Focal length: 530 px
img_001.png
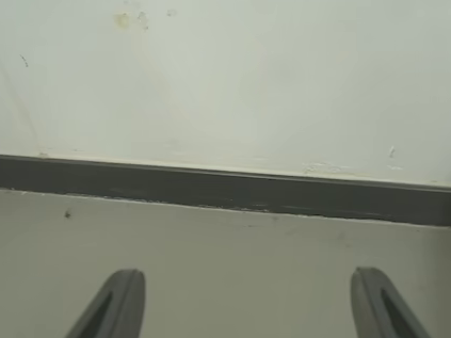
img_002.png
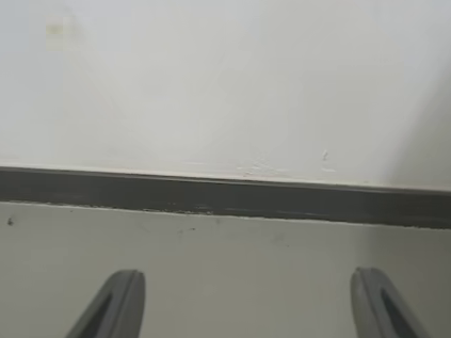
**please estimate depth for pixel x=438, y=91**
46 centimetres

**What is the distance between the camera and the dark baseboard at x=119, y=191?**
61 centimetres

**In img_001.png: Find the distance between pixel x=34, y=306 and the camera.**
52 centimetres

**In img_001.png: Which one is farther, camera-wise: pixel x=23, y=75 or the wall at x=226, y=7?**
pixel x=23, y=75

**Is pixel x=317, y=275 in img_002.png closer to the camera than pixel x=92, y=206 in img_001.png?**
yes

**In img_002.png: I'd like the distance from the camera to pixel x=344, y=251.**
54 centimetres

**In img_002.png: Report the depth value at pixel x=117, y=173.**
60 centimetres

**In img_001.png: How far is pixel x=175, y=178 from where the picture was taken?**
59 centimetres

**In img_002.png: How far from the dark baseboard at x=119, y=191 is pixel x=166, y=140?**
9 centimetres

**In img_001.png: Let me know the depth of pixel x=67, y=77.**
57 centimetres

